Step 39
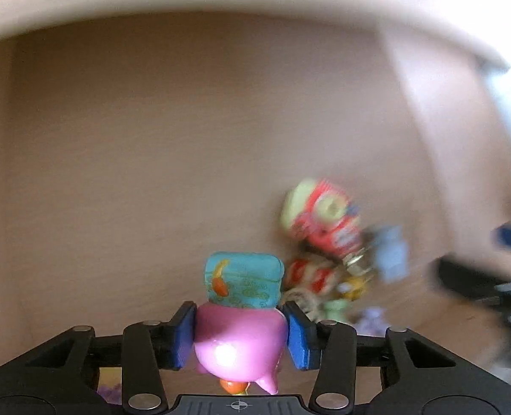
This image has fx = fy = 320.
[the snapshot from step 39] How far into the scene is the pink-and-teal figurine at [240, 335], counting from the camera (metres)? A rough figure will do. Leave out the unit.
0.11
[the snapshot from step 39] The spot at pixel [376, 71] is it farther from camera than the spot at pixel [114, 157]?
Yes
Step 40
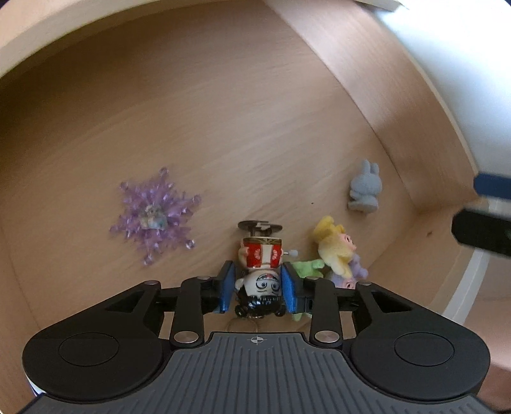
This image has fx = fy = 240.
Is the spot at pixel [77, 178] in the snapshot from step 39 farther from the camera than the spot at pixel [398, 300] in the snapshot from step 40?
Yes
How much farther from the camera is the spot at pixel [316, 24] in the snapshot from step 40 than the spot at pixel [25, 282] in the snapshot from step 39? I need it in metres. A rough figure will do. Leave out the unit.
0.03
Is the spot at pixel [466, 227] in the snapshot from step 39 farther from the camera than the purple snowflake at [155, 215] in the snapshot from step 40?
Yes
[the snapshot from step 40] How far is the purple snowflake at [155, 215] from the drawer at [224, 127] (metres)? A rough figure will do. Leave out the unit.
0.09
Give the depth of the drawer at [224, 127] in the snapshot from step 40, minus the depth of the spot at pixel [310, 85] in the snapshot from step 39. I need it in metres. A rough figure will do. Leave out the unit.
-0.11
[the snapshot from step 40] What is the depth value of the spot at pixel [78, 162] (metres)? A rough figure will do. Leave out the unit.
0.14
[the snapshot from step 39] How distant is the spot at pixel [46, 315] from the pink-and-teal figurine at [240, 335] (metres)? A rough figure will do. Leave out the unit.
0.15
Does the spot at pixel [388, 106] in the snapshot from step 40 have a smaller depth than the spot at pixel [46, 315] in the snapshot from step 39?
No
